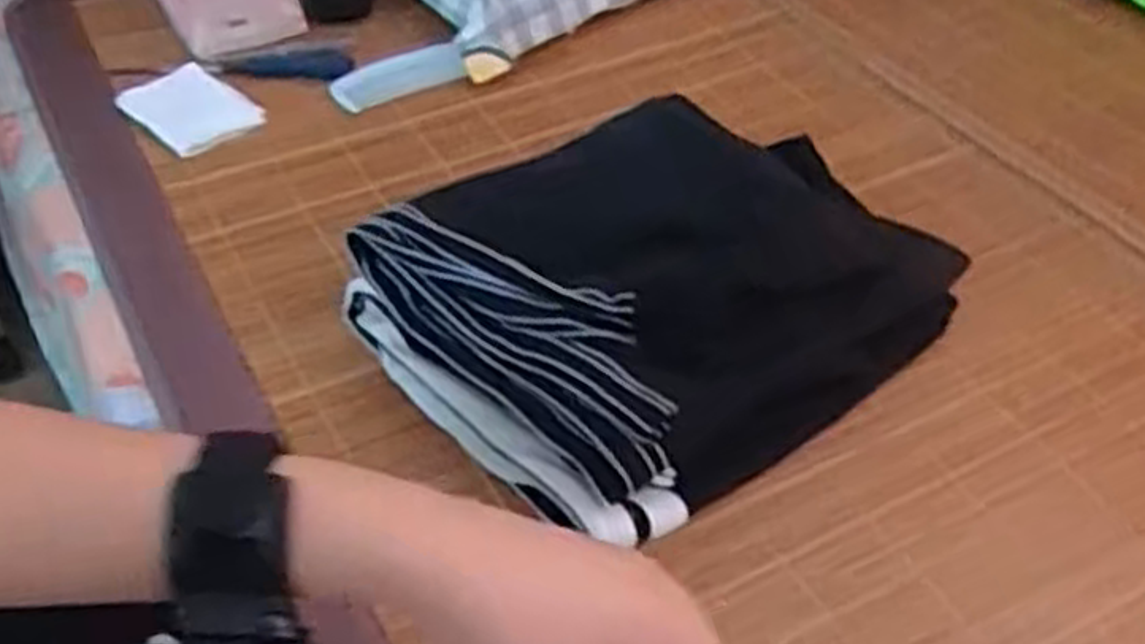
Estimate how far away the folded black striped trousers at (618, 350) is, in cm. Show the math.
Endpoints: (436, 429), (823, 160)
Physical size ≈ 26.4 cm
Size in pixels = √((823 − 436)² + (429 − 160)²) = 471 px
Focal length ≈ 1130 px
Distance = focal length × physical size / size in pixels = 1130 × 26.4 / 471 = 63.3 cm
